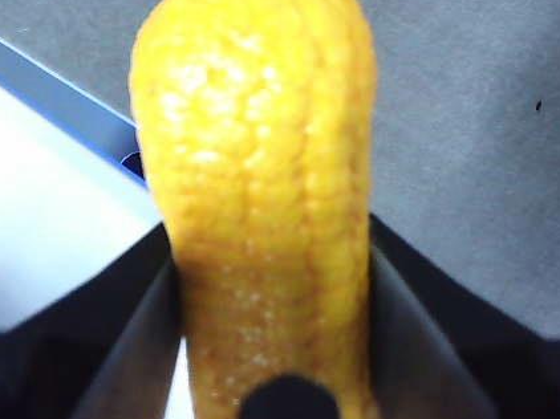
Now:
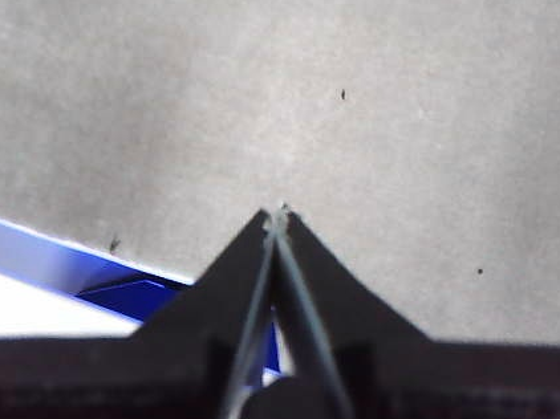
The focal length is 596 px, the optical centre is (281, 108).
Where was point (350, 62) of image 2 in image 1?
[557, 71]
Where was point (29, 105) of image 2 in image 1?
hidden
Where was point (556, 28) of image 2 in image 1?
out of view
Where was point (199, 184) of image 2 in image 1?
hidden
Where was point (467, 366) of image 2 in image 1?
on the gripper
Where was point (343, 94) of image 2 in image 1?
[537, 104]
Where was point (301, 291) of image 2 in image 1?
on the gripper
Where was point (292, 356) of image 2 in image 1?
on the gripper
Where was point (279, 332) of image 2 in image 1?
on the gripper
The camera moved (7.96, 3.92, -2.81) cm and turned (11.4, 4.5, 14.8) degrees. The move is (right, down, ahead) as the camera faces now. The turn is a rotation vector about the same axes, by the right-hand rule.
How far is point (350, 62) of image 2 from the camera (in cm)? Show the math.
Match in image 1: (557, 71)
Lens distortion: small
With the camera's turn undone = (557, 71) rotated by (-11.4, -4.5, -14.8) degrees = (499, 127)
Parallax in x = 499 - 350 = 149 px
Pixels from centre = 499 - 281 = 218 px
Depth = (focal length × move right - pixels from centre × move ahead) / parallax = (596 × 7.96 - 218 × (-2.81)) / 149 = (4744.16 - (-612.58)) / 149 = 5356.74 / 149 = 36.0 cm
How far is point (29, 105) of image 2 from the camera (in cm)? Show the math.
Match in image 1: hidden, so can't triangulate
Estimated depth ≈ 39.2 cm
